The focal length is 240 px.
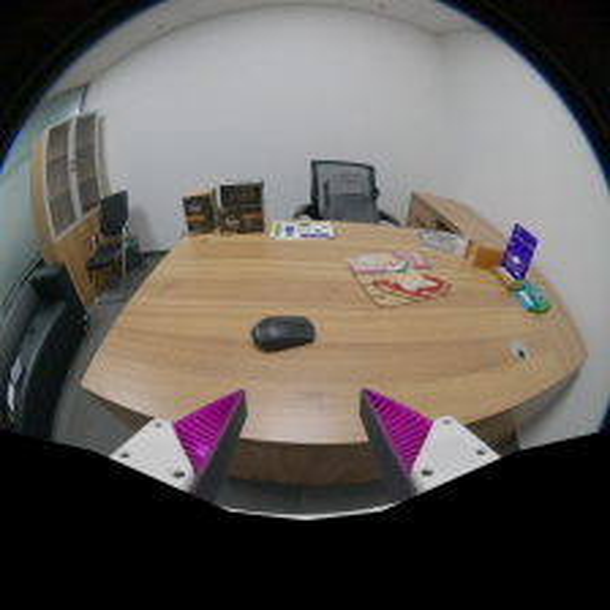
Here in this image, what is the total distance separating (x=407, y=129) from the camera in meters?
1.358

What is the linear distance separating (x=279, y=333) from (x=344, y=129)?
174.7cm

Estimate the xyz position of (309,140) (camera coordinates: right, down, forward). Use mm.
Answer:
(28, -1239, 1495)

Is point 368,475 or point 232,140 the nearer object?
point 368,475

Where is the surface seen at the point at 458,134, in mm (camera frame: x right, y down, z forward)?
(1242, -1368, 1210)

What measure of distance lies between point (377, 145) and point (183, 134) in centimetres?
157.8

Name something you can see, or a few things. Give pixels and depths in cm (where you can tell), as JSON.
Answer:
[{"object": "purple box", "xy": [518, 251]}, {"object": "large wooden conference table", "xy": [191, 341], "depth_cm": 39.7}, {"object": "dark grey computer mouse", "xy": [284, 333], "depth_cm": 39.1}]

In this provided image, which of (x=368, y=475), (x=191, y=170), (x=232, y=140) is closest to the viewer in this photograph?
(x=368, y=475)

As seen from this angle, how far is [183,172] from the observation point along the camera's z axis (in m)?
1.611

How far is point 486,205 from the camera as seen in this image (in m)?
1.167

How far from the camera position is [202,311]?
457mm

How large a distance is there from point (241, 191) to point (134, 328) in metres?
0.495

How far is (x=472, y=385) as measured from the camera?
33.1 cm

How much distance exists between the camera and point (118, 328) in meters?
0.401

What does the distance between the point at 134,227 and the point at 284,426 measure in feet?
8.273

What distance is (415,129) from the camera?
1.346 m

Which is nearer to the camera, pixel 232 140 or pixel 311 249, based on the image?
pixel 311 249

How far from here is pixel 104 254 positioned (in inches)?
56.01
